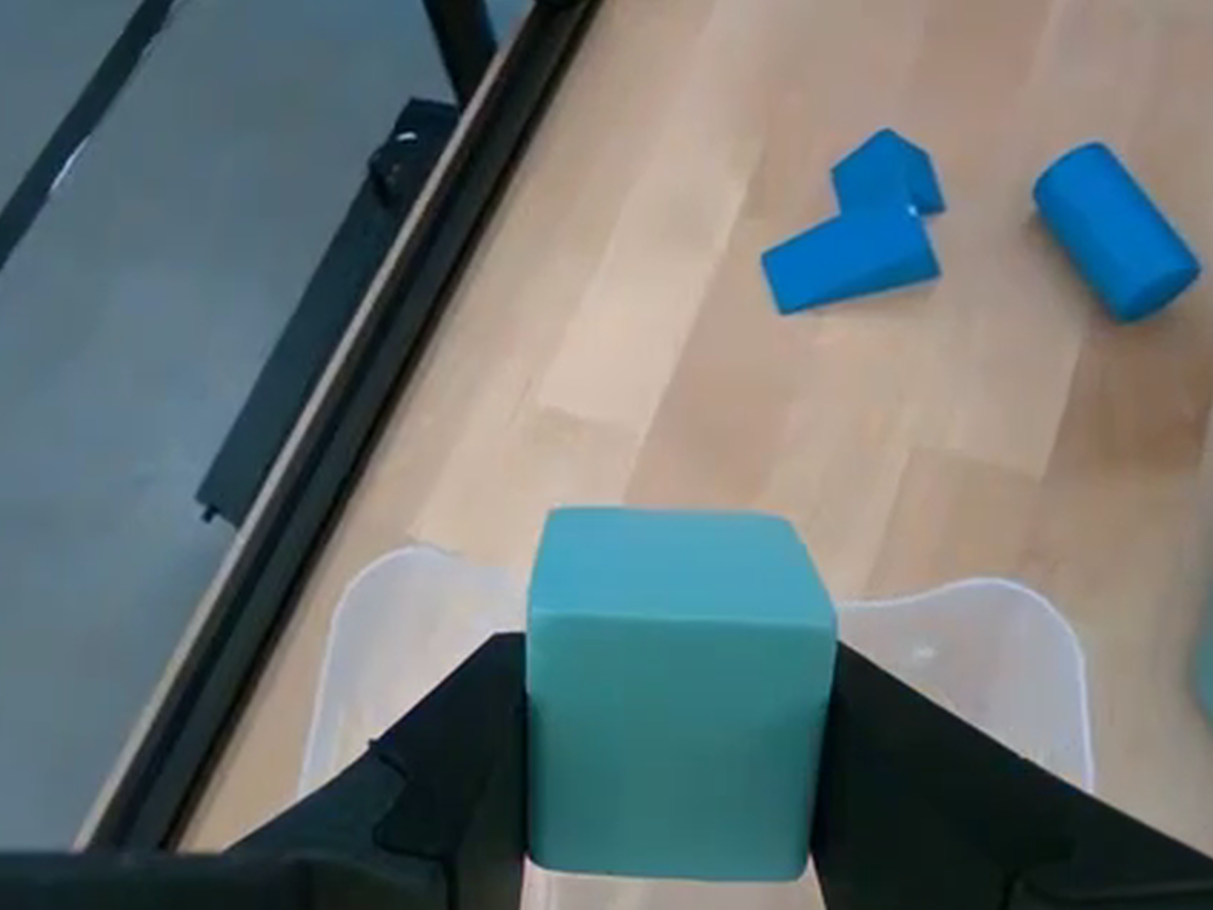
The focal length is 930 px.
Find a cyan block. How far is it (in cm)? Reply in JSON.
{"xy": [682, 625], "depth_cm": 8.5}
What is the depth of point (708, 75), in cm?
40.9
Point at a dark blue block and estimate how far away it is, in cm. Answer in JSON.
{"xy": [1128, 250], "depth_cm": 32.1}
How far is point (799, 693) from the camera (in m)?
0.087
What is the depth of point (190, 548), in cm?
136.9
